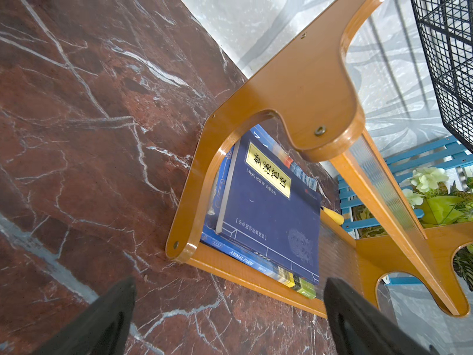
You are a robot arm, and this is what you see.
Input: Would a small leftward step of the gripper, as seen by the wrist camera, shrink its side-to-side gap to the dark blue book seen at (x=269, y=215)? Answer in JSON.
Output: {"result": "no"}
Input: Seen from the wrist camera, if the arm fetches the dark blue book and brings it back to the gripper's starting point, is the trip out a move to the left? Answer in JSON.
Output: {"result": "no"}
